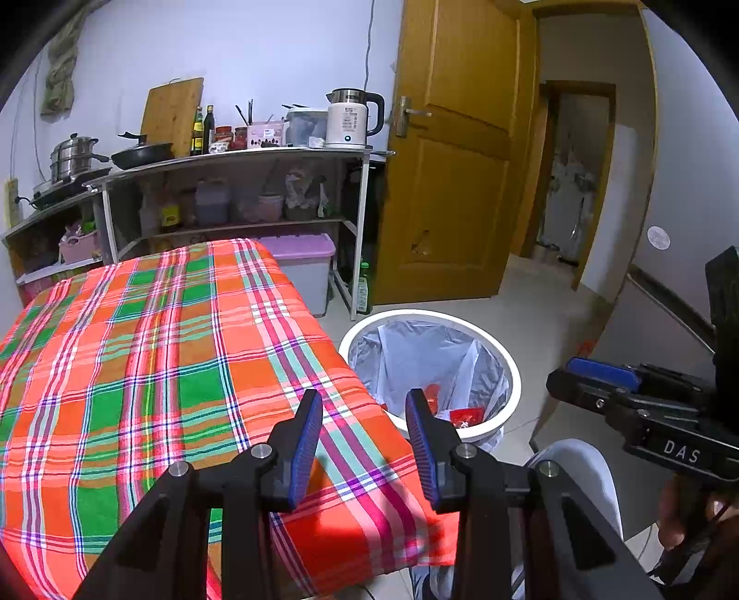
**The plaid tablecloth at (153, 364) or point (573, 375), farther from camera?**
The plaid tablecloth at (153, 364)

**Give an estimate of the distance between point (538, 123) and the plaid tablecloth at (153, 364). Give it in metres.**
Around 2.970 m

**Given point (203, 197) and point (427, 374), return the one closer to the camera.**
Point (427, 374)

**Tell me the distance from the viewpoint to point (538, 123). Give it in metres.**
Around 1.738 m

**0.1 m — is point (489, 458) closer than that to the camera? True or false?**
True

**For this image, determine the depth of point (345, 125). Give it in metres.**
Around 0.794 m

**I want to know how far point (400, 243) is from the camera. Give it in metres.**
Around 1.234 m

